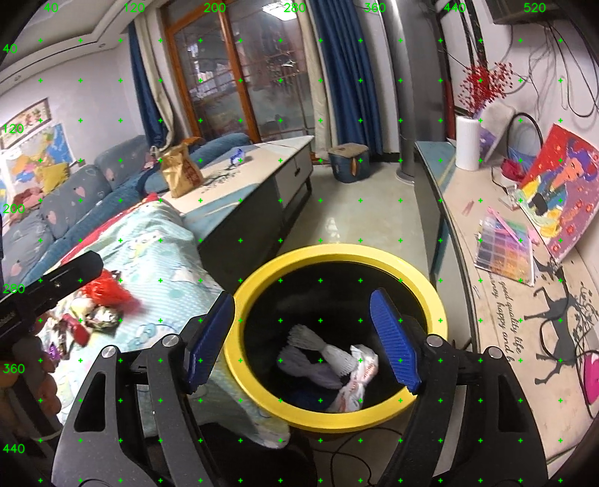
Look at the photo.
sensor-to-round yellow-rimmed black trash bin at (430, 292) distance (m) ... 0.26
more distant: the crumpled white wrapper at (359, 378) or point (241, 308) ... crumpled white wrapper at (359, 378)
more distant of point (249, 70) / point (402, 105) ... point (249, 70)
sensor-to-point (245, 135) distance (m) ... 2.19
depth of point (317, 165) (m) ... 2.07
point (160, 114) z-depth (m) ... 2.06
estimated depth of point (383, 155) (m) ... 1.86
